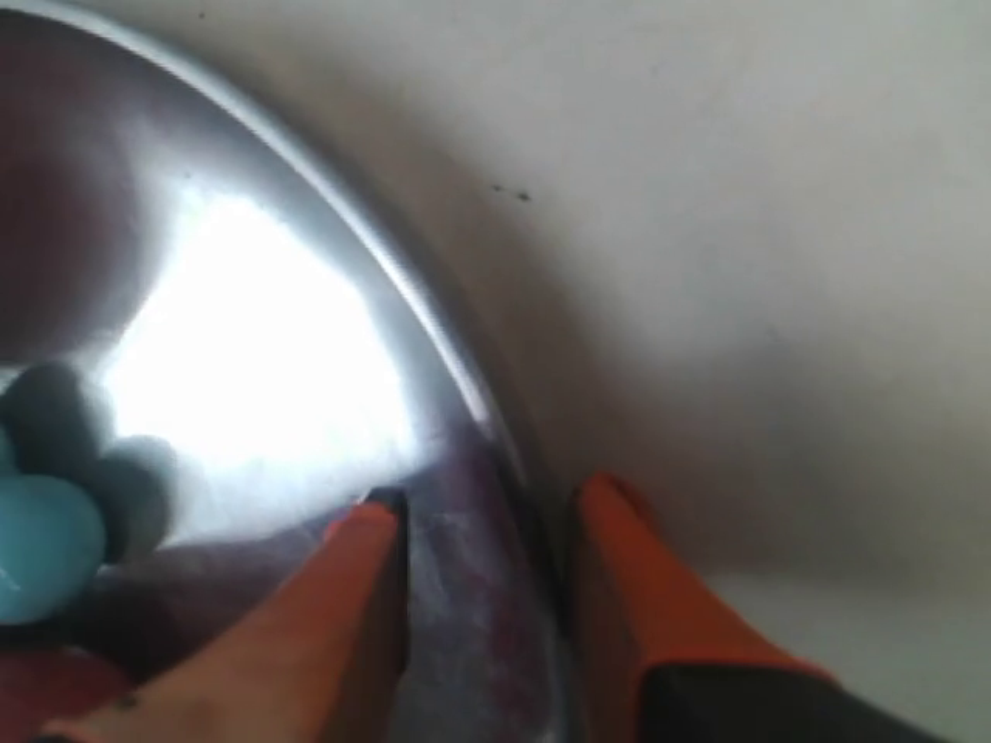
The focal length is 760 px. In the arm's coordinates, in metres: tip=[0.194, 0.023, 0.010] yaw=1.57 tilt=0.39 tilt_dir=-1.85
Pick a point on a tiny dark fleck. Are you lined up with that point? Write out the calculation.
Tiny dark fleck: at (521, 195)
Where the gripper would land: (513, 513)
Offset right in the picture ≈ -0.006 m
Offset up in the picture ≈ 0.052 m
Picture right, in the arm's axes = (cos(yaw), sin(yaw)) = (cos(1.57), sin(1.57)) = (0.001, 1.000)
Picture up, in the arm's axes = (-sin(yaw), cos(yaw)) = (-1.000, 0.001)
Move = offset right × picture right + offset up × picture up = -0.006 × (0.001, 1.000) + 0.052 × (-1.000, 0.001) = (-0.052, -0.006) m
New position = tip + move = (0.194, 0.023) + (-0.052, -0.006) = (0.142, 0.017) m
Length of the move = √((-0.052)² + (-0.006)²) = 0.052 m
Lined up (within 0.02 m)? 0.052 ≥ 0.02, so no
